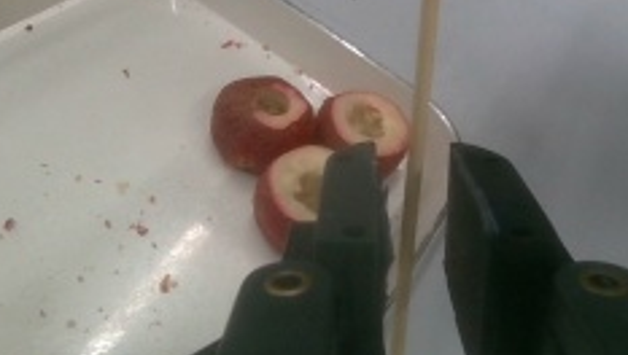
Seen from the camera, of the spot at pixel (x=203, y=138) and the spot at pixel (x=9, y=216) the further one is the spot at pixel (x=203, y=138).
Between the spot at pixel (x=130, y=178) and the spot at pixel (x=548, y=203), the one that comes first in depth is the spot at pixel (x=130, y=178).
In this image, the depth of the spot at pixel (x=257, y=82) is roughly 175 mm.
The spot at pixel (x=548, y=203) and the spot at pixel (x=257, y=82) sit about 115 mm from each other.
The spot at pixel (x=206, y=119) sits 184 mm from the camera.
